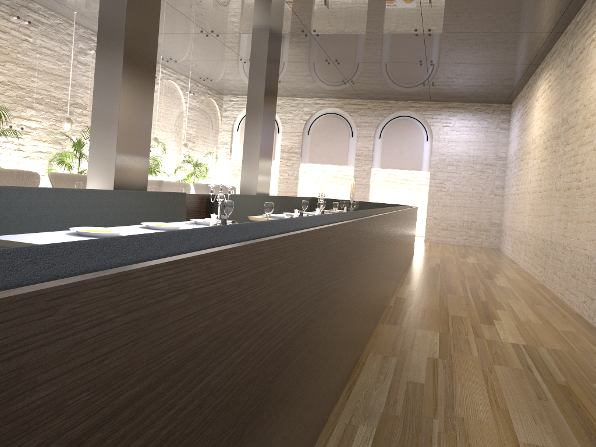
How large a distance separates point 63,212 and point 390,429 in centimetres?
270

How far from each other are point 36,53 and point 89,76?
4.40 ft

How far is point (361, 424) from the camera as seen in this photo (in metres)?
2.54

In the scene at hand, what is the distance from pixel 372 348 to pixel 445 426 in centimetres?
125

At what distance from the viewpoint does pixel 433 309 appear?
537cm

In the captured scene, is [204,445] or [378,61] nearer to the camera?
[204,445]

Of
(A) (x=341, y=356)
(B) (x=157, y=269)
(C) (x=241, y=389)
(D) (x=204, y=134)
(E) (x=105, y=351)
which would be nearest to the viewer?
(E) (x=105, y=351)

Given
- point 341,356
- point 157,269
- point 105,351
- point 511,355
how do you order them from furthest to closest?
point 511,355, point 341,356, point 157,269, point 105,351

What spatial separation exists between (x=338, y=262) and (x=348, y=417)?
2.67ft

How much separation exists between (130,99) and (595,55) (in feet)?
17.3

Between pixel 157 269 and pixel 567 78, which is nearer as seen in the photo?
pixel 157 269

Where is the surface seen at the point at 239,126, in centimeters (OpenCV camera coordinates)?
(-181, -233, 1593)

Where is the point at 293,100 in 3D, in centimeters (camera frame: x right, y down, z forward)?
(-15, -302, 1534)

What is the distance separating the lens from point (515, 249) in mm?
10859

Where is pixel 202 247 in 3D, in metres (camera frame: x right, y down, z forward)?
(-0.24, 0.11, 1.30)

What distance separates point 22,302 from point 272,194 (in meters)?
16.5

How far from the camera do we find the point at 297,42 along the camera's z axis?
9.60 metres

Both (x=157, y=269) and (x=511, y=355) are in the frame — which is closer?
(x=157, y=269)

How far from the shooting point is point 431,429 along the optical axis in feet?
8.36

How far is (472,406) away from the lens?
2.88m

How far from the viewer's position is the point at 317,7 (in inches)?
302

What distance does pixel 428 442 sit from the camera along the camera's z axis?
94.9 inches

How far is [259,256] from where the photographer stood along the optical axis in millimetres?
1361
